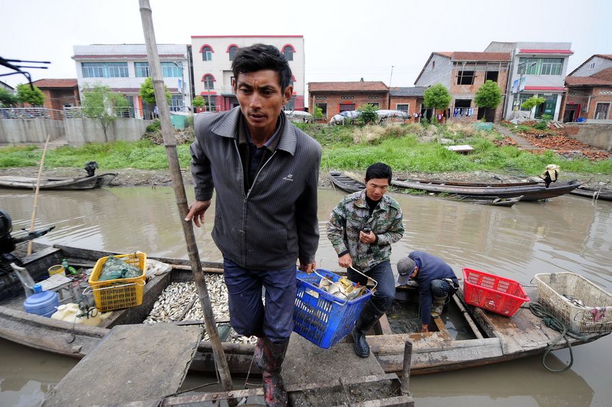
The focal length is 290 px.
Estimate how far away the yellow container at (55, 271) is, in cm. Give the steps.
Opposite edges: (47, 270), (65, 270)
True size ≈ 23.9 cm
Size in the image = 65 − 47 = 18 px
Depth = focal length × true size / size in the image = 290 × 23.9 / 18 = 385.1 cm
